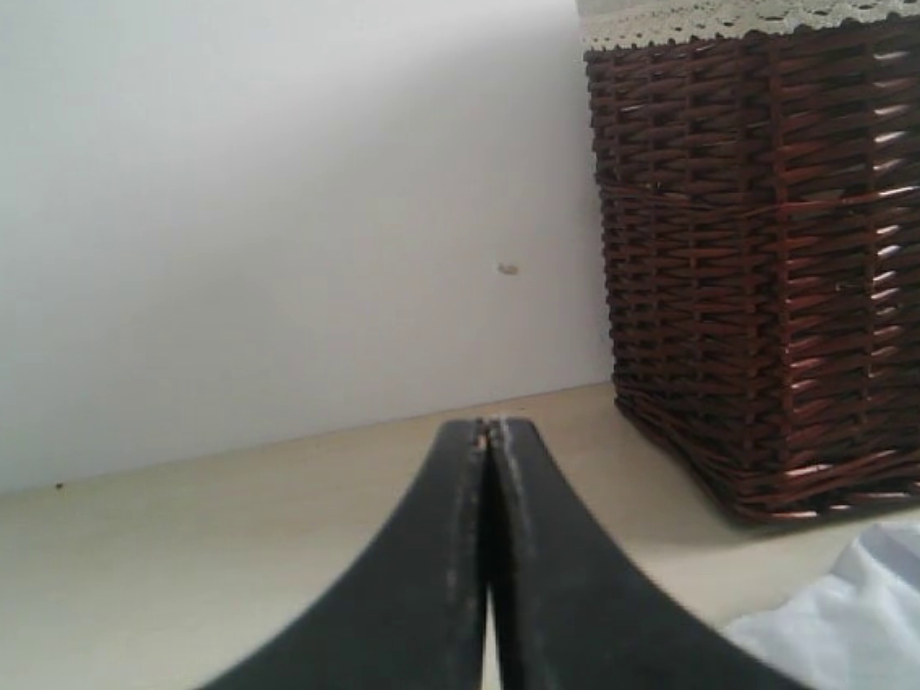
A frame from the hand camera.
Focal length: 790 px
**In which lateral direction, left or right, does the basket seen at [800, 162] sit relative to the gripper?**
Right, that's it.

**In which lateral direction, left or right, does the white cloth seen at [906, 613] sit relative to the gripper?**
Right, that's it.

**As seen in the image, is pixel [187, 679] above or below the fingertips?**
In the image, pixel [187, 679] is below the fingertips.

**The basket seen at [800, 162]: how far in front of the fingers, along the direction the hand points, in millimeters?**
325 millimeters in the pointing direction.

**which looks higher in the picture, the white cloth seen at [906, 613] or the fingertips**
The fingertips are higher in the picture.

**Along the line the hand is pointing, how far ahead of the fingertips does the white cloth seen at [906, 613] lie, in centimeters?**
About 21.4 centimeters along the axis.

